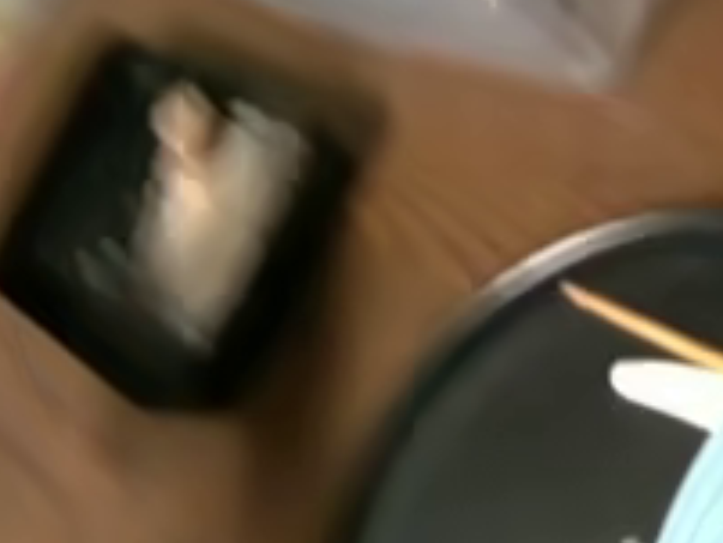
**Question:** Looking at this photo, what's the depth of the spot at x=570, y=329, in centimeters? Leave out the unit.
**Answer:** 52.9

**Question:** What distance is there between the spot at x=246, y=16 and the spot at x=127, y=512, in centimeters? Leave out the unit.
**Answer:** 31.6

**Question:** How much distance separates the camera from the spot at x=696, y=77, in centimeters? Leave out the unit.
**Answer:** 53.0

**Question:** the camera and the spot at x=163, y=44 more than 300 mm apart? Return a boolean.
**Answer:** True

